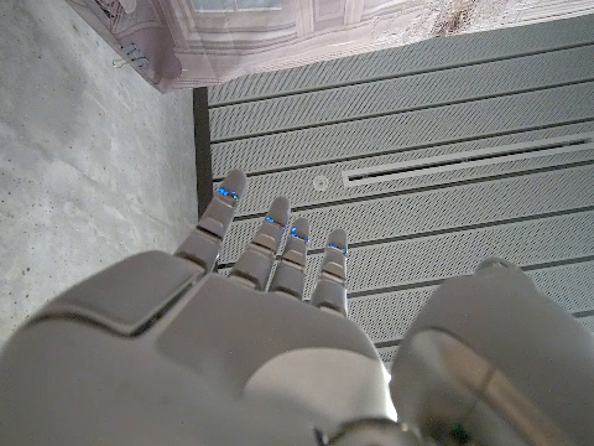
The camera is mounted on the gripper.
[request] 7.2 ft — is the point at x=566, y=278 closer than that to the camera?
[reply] yes
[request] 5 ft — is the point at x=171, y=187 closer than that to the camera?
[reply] yes
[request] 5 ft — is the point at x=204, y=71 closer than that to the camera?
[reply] yes
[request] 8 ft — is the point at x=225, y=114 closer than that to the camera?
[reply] yes
